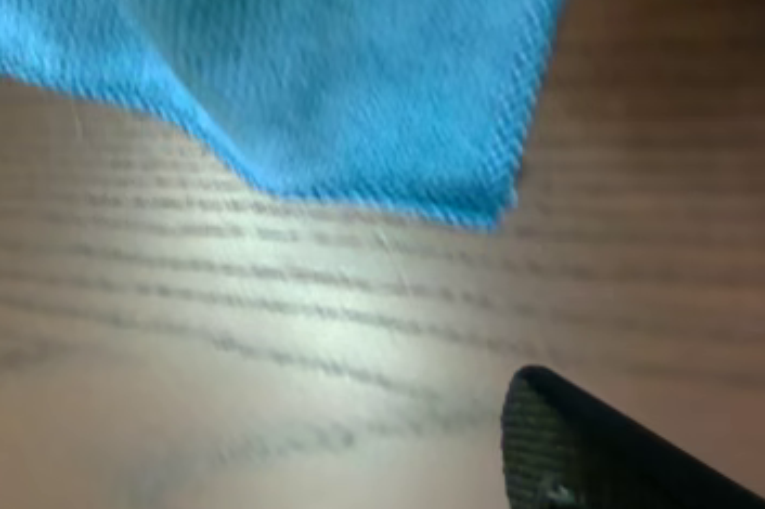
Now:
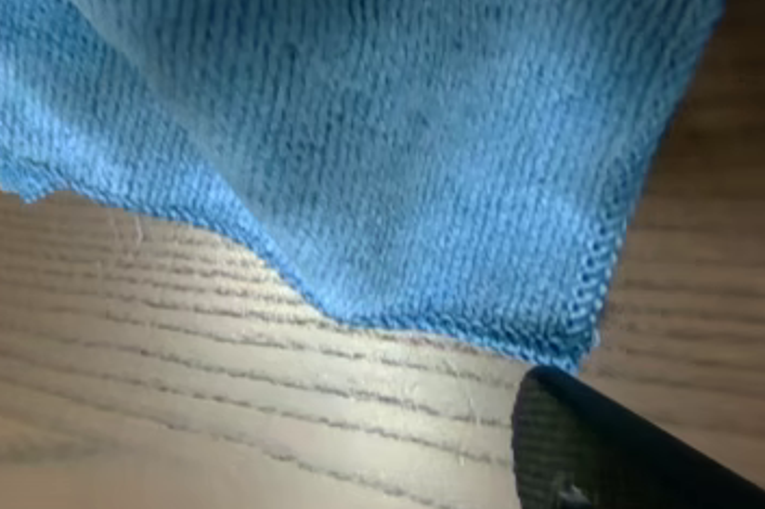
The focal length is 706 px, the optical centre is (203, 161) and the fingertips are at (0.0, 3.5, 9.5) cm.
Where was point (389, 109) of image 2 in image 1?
out of view
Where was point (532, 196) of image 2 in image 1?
[451, 59]
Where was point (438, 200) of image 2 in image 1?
[363, 65]
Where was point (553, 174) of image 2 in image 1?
[471, 35]
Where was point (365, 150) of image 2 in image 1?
[285, 2]
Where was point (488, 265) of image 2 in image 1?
[413, 133]
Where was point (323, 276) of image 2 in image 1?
[254, 143]
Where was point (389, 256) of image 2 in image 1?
[317, 124]
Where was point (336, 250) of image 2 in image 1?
[264, 111]
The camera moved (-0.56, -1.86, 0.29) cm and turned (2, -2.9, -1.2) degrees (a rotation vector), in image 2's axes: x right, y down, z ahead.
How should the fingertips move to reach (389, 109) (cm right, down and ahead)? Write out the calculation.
Same point in image 1: out of view, so can't triangulate
Estimated depth ≈ 10.3 cm
Right of the camera = (x - centre x) * depth / focal length = (389 - 203) * 10.3 / 706 = 2.7 cm
Down from the camera = (y - centre y) * depth / focal length = (109 - 161) * 10.3 / 706 = -0.8 cm
From the fingertips = (right, down, depth) - fingertips = (2.7, -0.8, 10.3) - (0.0, 3.5, 9.5) = (2.7, -4.3, 0.8) cm
Would the fingertips close on that exact spot? no
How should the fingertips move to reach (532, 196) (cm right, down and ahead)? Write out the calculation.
Same point in image 1: (451, 59)
Lens distortion: small
With the camera's turn undone = (451, 59) rotated by (-2, 2.9, 1.2) degrees = (493, 88)
Shift in y = 88 - 196 = -108 px
Pixels from centre = 88 - 161 = -73 px
Depth = (focal length * move down - pixels from centre * move ahead) / shift = (706 * (-1.86) - (-73) * 0.29) / (-108) = (-1313.16 - (-21.17)) / (-108) = -1291.99 / (-108) = 12.0 cm
Right of the camera = (x - centre x) * depth / focal length = (532 - 203) * 12.0 / 706 = 5.6 cm
Down from the camera = (y - centre y) * depth / focal length = (196 - 161) * 12.0 / 706 = 0.6 cm
From the fingertips = (right, down, depth) - fingertips = (5.6, 0.6, 12.0) - (0.0, 3.5, 9.5) = (5.6, -2.9, 2.5) cm
Would the fingertips close on that exact spot? no
